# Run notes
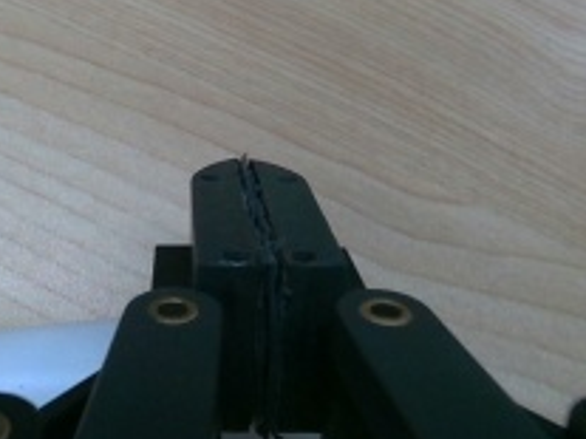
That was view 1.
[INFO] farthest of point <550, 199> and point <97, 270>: Point <550, 199>.
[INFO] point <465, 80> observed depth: 16.0 cm.
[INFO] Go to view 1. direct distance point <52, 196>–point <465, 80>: 10.4 cm.
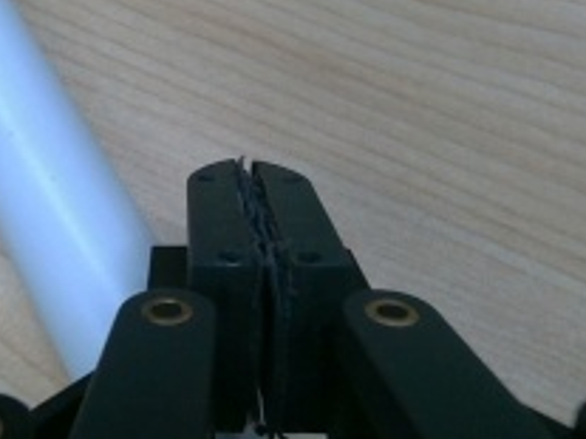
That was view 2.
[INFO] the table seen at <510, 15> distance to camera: 16.1 cm.
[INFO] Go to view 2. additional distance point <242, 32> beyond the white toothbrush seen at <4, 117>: 3.3 cm.
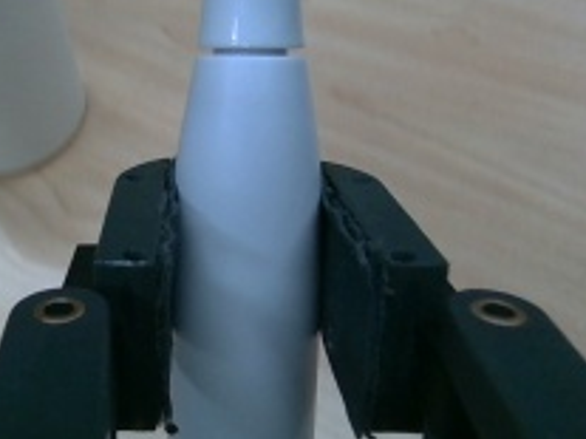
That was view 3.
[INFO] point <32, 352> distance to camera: 6.1 cm.
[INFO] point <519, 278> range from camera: 24.1 cm.
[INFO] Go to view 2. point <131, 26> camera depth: 14.2 cm.
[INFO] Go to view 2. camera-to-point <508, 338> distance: 13.3 cm.
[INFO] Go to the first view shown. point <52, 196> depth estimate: 12.7 cm.
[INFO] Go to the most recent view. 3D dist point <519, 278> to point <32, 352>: 20.9 cm.
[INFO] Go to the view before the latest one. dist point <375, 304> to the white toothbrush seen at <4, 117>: 8.2 cm.
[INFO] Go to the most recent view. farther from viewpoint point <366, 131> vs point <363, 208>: Point <366, 131>.
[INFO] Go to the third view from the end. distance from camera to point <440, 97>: 15.6 cm.
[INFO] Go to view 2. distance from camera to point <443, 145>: 14.6 cm.
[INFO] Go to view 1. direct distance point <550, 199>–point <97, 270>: 10.2 cm.
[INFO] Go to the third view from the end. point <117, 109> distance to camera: 13.8 cm.
